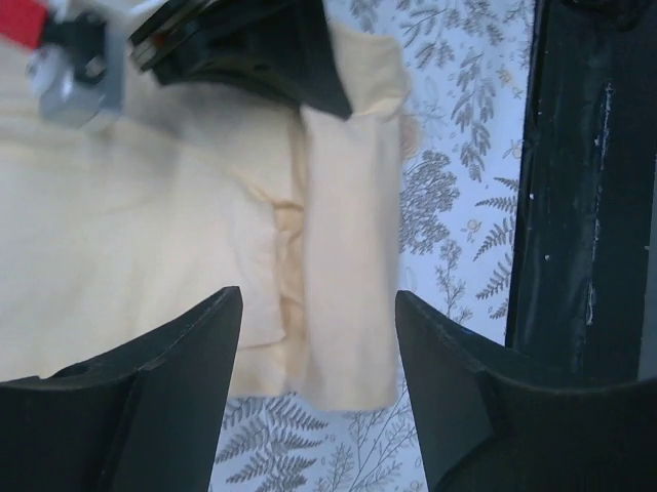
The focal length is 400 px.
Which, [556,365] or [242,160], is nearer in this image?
[242,160]

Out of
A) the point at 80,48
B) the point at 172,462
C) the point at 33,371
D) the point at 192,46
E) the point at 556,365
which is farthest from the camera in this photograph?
the point at 556,365

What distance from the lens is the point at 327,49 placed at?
0.249 m

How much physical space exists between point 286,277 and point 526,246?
0.198 meters

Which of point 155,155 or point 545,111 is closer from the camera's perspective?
point 155,155

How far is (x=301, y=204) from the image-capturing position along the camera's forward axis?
0.899 ft

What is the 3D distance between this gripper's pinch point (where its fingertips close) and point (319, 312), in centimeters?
9.5

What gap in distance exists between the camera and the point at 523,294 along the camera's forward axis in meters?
0.321

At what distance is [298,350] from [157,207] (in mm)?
133

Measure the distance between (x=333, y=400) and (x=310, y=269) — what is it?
0.258 ft

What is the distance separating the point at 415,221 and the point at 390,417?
0.479 ft

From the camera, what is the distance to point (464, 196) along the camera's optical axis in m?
0.315

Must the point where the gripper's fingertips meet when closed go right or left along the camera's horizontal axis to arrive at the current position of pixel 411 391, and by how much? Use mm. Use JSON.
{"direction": "right", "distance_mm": 30}

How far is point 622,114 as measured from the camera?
34.7cm

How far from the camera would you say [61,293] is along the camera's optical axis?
0.831 feet

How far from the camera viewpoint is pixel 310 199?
0.251 m

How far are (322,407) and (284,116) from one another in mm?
195

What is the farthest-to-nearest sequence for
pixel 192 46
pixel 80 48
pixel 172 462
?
pixel 192 46, pixel 80 48, pixel 172 462

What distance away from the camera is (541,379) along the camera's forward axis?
0.069m

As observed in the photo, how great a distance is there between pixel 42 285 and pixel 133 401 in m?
0.237

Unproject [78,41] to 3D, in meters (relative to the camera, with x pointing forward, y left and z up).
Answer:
(0.155, 0.094, 0.081)

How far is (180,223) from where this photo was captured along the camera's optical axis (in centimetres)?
26.5

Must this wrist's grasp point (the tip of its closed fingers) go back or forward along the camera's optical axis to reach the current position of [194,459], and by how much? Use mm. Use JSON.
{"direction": "back", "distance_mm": 52}

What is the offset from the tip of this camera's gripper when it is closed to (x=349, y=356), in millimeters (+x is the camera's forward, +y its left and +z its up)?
(89, -19, -45)

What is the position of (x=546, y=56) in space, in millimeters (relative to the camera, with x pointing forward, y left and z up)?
(338, -192, 164)

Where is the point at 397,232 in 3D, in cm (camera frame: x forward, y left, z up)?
(27.0, -5.2, 1.2)
